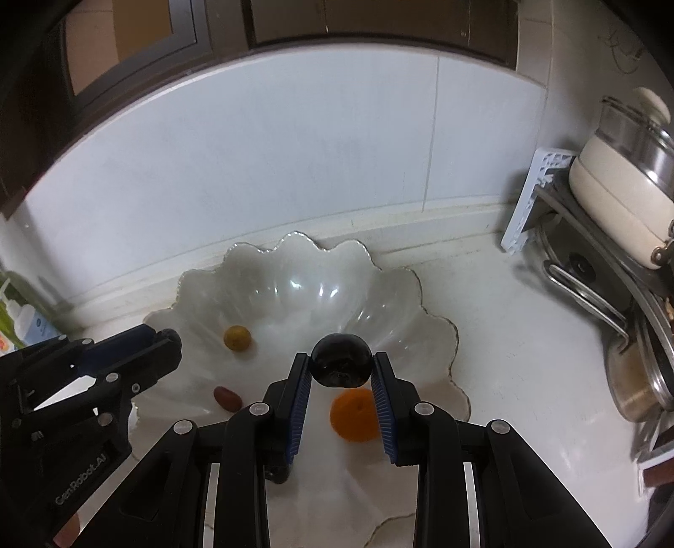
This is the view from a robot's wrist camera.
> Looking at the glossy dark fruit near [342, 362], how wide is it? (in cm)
Around 2.9 cm
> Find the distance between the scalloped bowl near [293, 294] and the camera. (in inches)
Around 10.5 in
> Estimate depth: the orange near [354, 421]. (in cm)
Around 17.7 cm
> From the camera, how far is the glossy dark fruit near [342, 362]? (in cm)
Around 11.1 cm
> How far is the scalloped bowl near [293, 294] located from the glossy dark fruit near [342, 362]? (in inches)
Around 6.5 in
